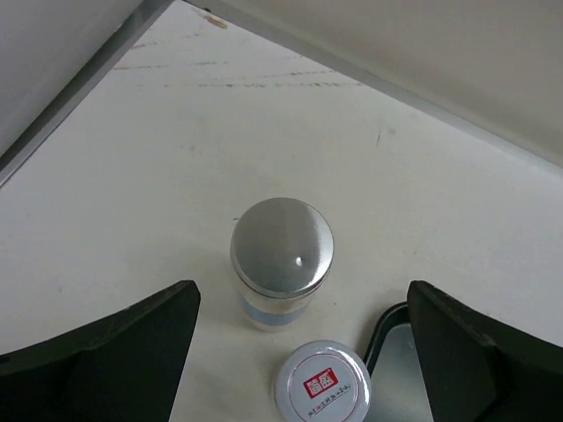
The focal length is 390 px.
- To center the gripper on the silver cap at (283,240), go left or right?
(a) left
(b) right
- (a)
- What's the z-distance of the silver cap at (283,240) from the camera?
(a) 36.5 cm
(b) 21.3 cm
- (b)
